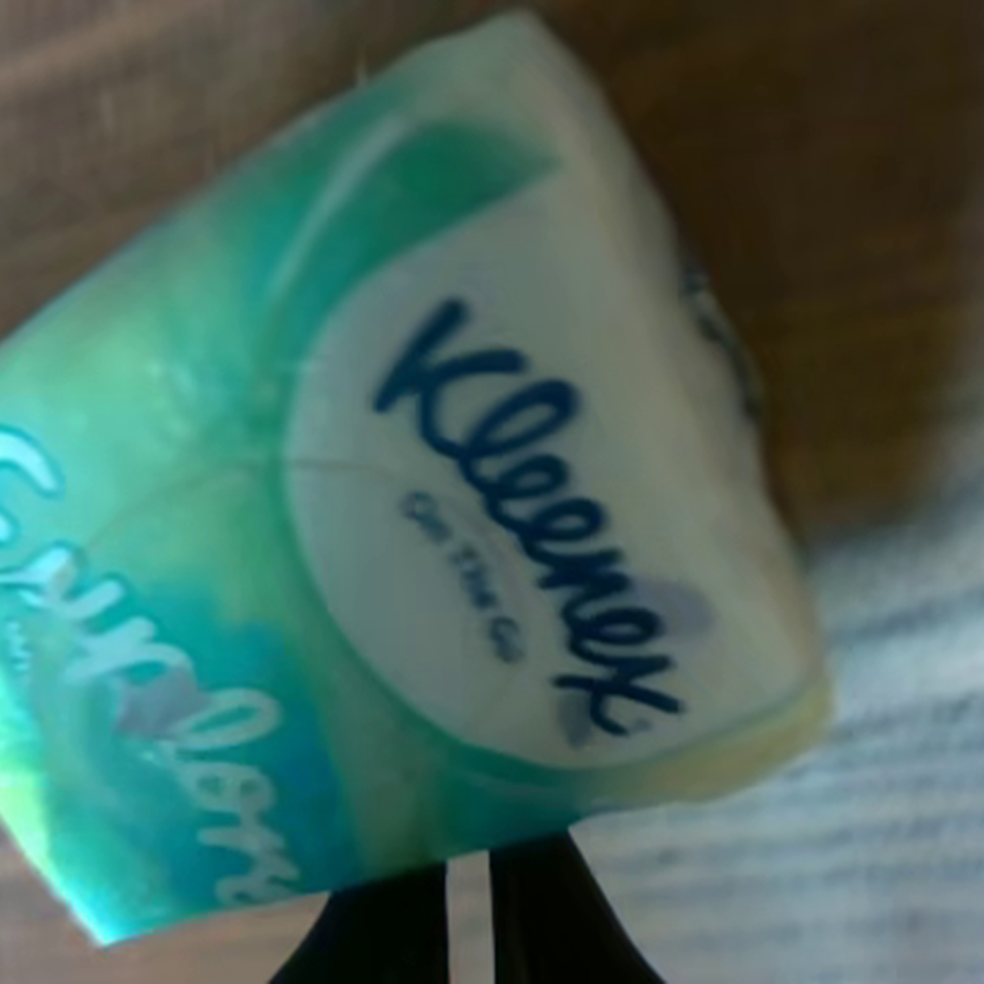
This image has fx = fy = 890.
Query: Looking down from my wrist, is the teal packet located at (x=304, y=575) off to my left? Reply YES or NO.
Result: YES.
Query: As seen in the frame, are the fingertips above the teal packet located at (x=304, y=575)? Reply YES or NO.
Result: NO.
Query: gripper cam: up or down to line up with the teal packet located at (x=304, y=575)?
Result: Up.
